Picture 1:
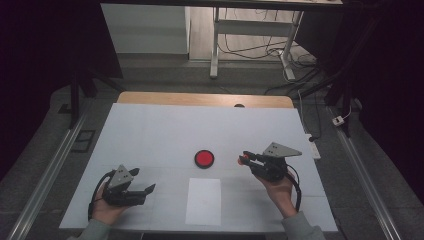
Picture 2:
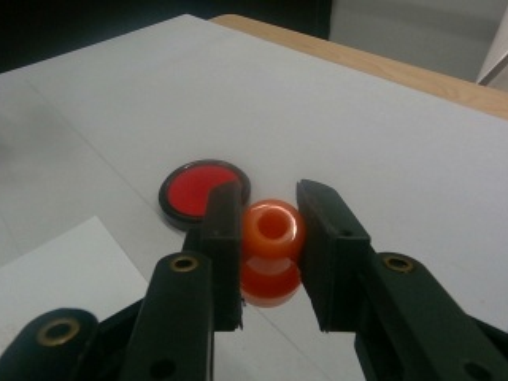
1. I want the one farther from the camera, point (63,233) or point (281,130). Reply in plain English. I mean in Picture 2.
Of point (63,233) and point (281,130), the one with the larger depth is point (281,130).
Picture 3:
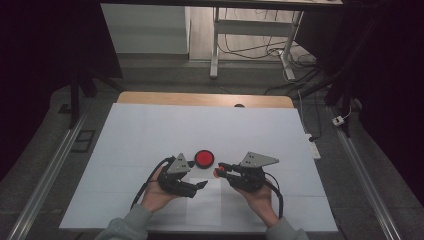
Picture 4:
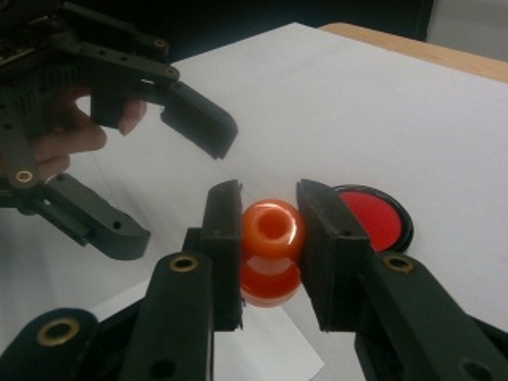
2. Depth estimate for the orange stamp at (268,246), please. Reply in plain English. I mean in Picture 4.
The camera sees the orange stamp at (268,246) at a depth of 85 mm.
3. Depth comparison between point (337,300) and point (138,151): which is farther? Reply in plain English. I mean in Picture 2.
When point (337,300) and point (138,151) are compared by camera distance, the farther is point (138,151).
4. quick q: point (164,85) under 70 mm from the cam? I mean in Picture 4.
No.
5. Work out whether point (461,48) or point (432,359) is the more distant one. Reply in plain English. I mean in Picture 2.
Of the two, point (461,48) and point (432,359), the farther is point (461,48).
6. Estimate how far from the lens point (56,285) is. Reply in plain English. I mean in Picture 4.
Looking through the camera, point (56,285) is about 224 mm away.
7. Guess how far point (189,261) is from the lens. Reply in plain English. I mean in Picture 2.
The distance between the lens and point (189,261) is 68 mm.
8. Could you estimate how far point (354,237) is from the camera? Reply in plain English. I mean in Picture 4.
The distance between the lens and point (354,237) is 70 mm.
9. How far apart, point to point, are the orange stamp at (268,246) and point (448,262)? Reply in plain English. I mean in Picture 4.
In the real scene, the orange stamp at (268,246) and point (448,262) are separated by 171 mm, point to point.
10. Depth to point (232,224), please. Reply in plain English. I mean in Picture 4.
Looking through the camera, point (232,224) is about 72 mm away.
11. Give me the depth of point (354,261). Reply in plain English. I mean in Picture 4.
Point (354,261) sits 71 mm from the camera.
